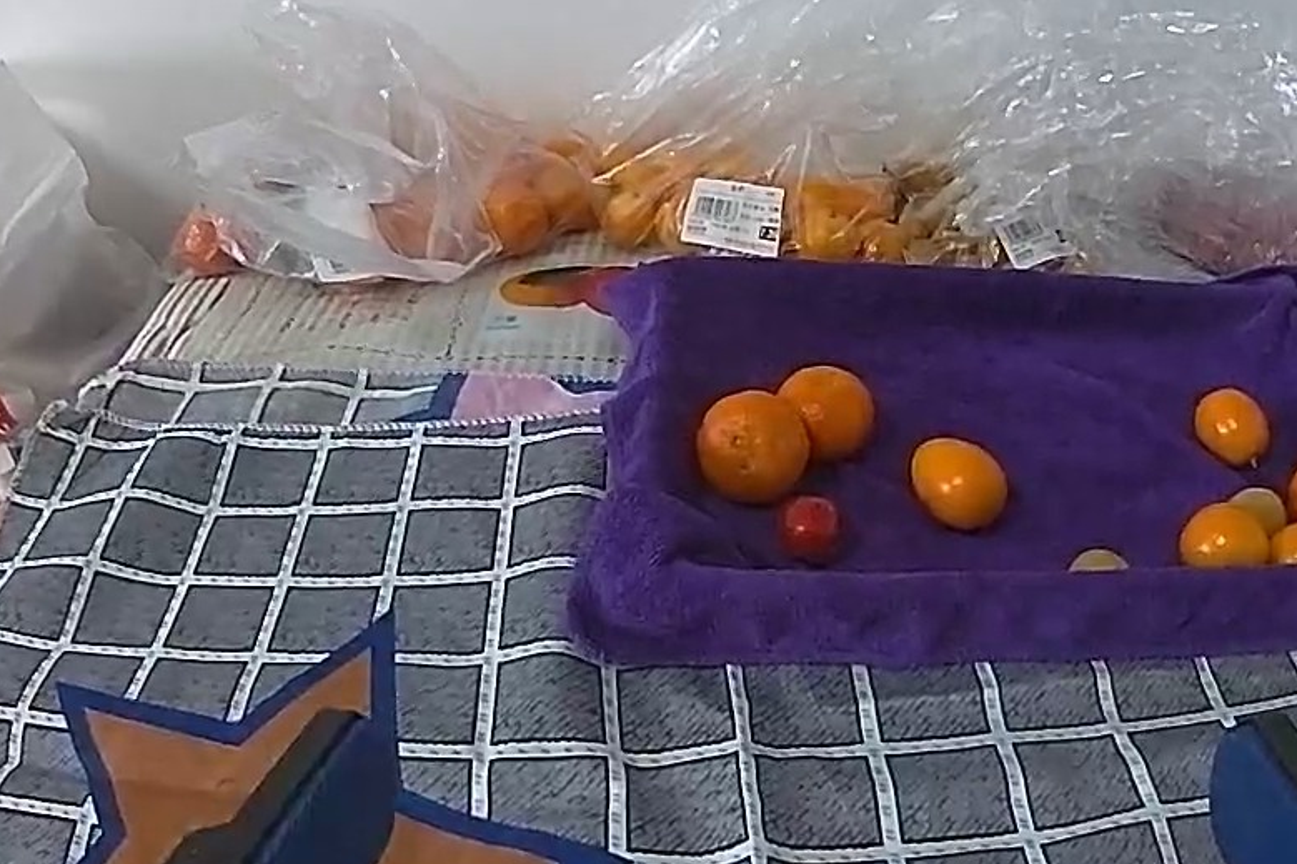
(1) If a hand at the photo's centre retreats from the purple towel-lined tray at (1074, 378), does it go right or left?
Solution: left
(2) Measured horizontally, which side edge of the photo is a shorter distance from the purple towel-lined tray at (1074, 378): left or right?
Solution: right
